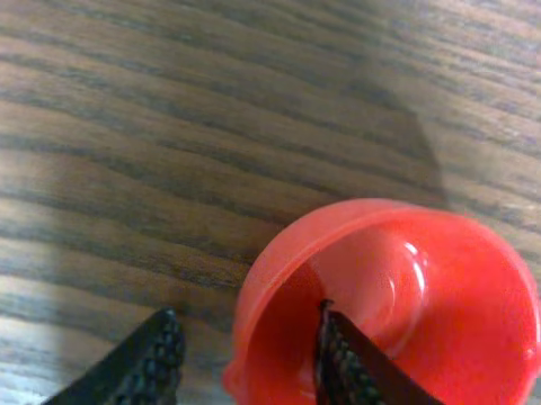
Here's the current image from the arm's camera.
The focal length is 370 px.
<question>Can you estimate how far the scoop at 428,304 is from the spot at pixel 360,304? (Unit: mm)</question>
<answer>18 mm</answer>
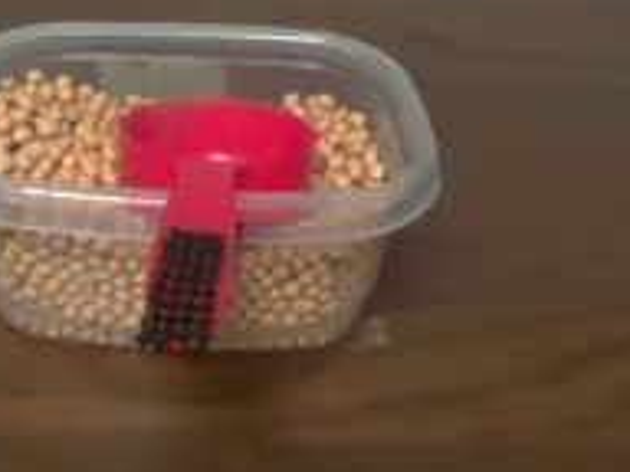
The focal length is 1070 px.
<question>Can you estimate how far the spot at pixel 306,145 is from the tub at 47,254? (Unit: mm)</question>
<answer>90 mm</answer>
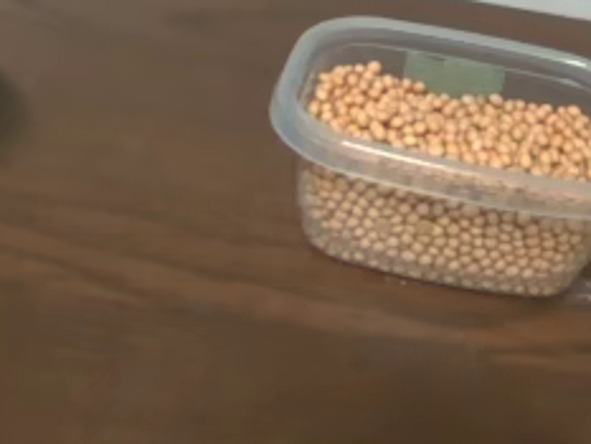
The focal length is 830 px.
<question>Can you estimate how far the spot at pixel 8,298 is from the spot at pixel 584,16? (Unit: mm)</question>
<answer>450 mm</answer>
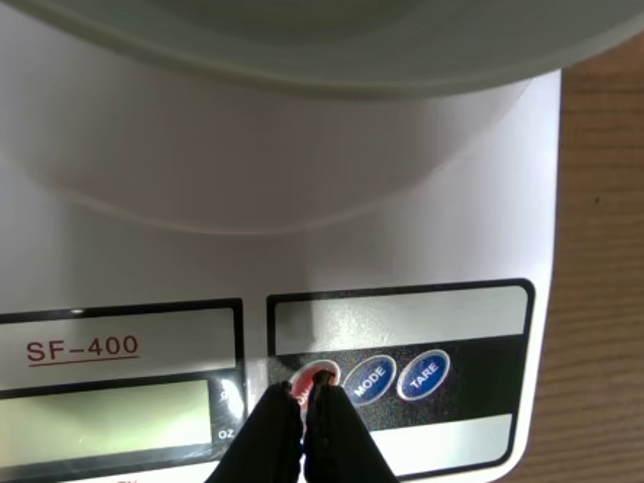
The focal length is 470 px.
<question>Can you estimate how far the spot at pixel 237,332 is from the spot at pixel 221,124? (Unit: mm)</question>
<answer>47 mm</answer>
